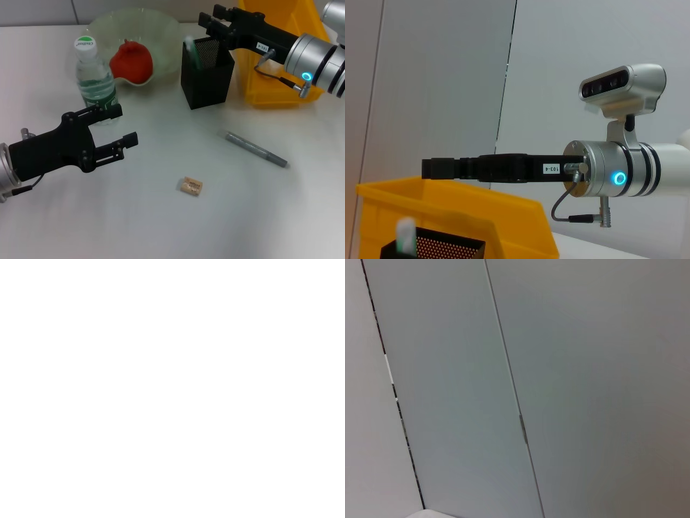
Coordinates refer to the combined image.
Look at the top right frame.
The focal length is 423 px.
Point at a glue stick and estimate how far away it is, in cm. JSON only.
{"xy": [405, 234], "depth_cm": 35.8}
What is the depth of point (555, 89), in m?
0.921
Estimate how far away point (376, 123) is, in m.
0.596
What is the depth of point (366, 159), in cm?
59.1
